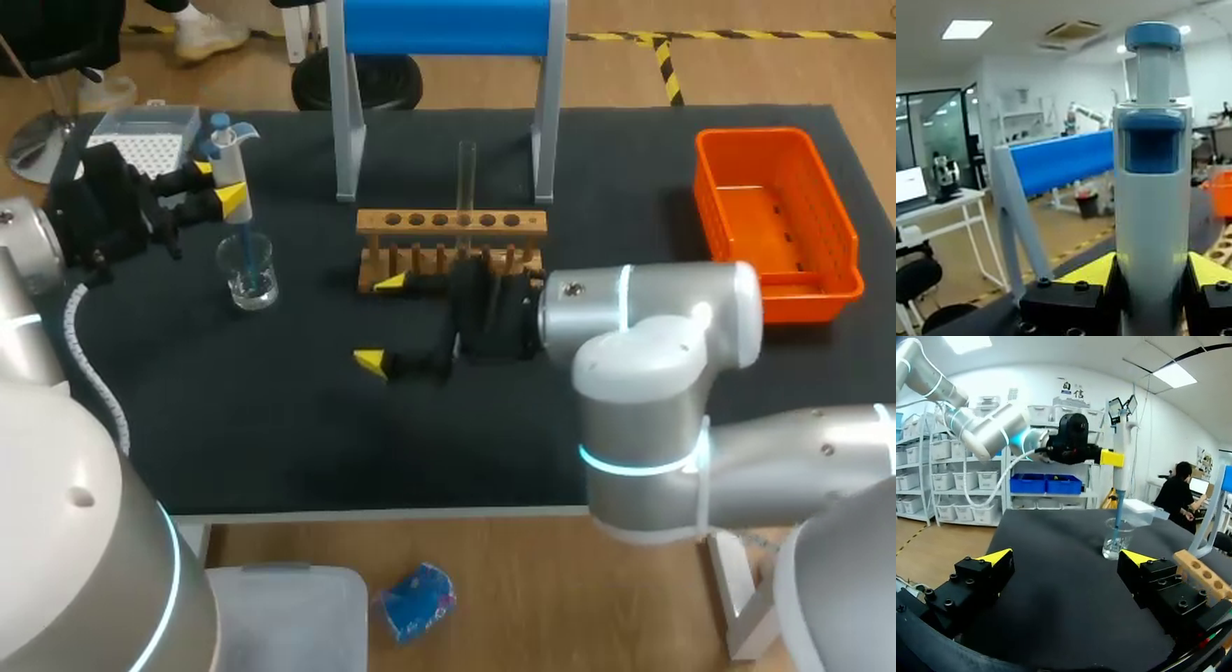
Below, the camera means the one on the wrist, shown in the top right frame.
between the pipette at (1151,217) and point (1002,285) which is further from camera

point (1002,285)

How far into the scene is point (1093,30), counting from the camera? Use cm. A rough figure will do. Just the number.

427

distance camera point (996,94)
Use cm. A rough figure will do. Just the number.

483

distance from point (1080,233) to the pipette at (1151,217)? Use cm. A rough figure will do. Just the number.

287

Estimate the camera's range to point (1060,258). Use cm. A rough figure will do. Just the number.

242

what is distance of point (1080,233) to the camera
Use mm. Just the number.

2883

